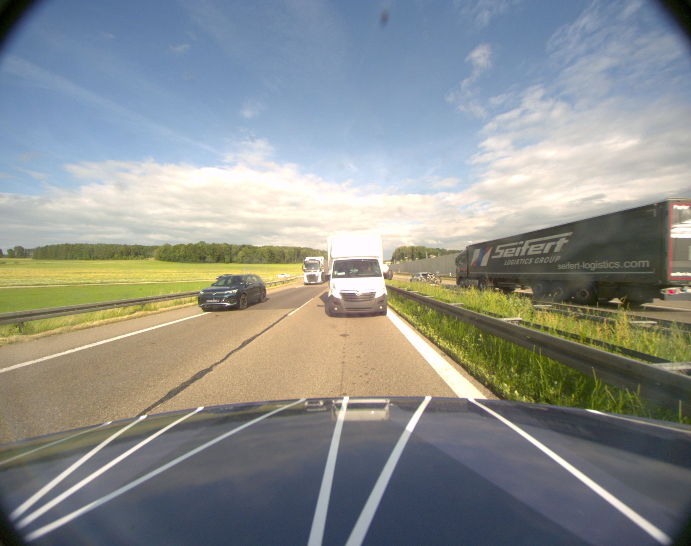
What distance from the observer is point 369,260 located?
375 inches

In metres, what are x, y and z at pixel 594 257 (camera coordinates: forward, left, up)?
(10.53, -10.73, 0.80)

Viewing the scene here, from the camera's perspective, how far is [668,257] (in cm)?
822

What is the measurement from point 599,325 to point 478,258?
55.0 feet

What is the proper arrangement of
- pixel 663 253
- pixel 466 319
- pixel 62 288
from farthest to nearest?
1. pixel 62 288
2. pixel 663 253
3. pixel 466 319

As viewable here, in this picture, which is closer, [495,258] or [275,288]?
[495,258]

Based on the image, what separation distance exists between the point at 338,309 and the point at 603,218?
11.8 m

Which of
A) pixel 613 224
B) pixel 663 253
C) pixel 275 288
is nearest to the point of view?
pixel 663 253

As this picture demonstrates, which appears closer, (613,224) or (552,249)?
(613,224)

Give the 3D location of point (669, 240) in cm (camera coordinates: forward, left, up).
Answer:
(810, -1075, 117)

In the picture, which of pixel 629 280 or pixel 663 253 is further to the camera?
pixel 629 280

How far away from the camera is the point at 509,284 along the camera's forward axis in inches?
654

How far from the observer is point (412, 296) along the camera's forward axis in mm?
9801

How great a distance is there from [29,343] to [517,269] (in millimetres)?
21517

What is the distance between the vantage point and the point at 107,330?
26.8ft

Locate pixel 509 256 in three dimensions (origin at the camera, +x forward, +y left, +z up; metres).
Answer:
(16.30, -10.92, 1.32)

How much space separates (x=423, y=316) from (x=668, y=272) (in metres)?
8.82

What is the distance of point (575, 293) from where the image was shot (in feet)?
37.8

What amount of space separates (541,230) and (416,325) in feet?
38.1

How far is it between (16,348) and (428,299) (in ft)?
37.9

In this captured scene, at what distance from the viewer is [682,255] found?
25.5 feet

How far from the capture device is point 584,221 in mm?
11049

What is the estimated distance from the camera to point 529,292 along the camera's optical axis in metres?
17.0
